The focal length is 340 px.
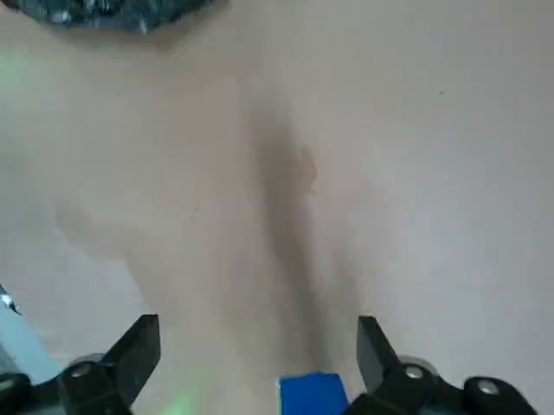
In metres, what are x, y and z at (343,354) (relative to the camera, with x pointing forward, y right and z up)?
(0.608, 0.118, -0.258)

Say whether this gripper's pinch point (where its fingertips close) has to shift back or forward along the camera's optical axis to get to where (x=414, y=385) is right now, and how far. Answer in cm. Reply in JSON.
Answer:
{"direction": "back", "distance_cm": 6.6}

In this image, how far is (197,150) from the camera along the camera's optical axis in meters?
0.505

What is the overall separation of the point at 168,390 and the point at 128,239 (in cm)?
39.1

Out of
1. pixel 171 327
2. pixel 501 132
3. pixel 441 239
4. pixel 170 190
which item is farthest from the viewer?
pixel 171 327

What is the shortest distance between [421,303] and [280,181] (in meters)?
0.298

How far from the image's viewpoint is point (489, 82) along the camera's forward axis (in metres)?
0.394

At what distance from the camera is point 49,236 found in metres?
0.639

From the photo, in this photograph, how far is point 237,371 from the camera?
684mm

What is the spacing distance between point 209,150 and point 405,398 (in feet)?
1.508

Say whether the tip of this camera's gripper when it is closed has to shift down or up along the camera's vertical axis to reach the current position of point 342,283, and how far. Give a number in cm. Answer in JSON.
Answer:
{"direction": "down", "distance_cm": 6.5}

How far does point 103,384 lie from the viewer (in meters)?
0.091

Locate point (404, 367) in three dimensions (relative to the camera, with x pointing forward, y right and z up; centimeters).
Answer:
(9.9, 3.7, -4.6)

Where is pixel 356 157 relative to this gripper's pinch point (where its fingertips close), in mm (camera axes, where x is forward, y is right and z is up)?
(305, 115, 126)

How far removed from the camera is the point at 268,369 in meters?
0.663

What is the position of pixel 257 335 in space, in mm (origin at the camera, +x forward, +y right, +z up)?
(632, -39, -233)

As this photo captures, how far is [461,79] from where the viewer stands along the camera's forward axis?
15.68 inches

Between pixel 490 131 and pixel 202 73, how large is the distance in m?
0.381

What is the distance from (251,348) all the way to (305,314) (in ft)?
0.480

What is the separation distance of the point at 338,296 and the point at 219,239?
0.220 metres

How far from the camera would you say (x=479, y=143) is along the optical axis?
0.422 metres

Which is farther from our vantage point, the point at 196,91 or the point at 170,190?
the point at 170,190

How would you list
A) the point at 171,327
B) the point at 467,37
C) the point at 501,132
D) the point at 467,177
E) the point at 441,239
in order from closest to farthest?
the point at 467,37 < the point at 501,132 < the point at 467,177 < the point at 441,239 < the point at 171,327

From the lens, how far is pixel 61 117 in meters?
0.531

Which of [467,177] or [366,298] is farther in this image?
[366,298]

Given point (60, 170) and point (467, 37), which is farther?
point (60, 170)

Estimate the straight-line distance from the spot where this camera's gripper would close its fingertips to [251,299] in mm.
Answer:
458
